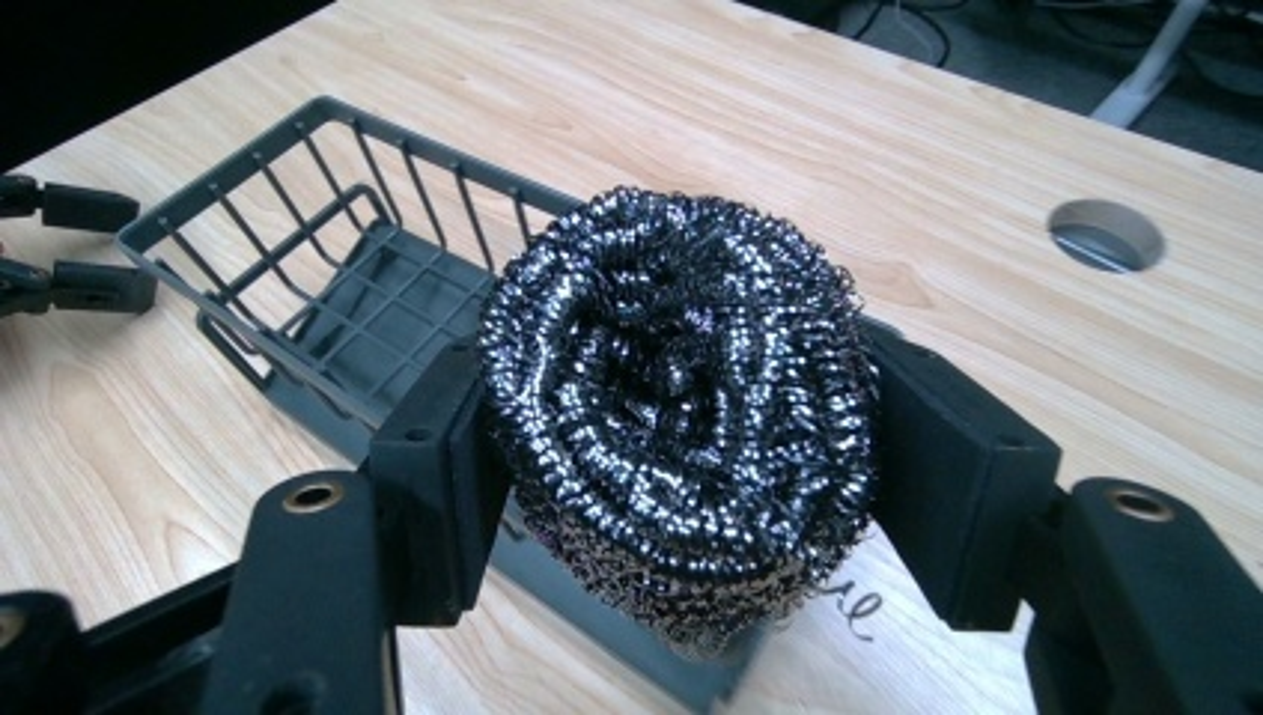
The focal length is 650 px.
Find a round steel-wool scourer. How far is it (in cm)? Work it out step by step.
Pixel: (731, 350)
Edges: (533, 245), (842, 555)
Apparent span = √((842 − 533)² + (555 − 245)²) = 438 px
Actual span ≈ 5.7 cm
Depth = focal length × actual span / apparent span = 650 × 5.7 / 438 = 8.5 cm
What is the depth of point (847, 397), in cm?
8.1
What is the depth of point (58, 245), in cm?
37.3
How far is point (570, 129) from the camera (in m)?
0.390
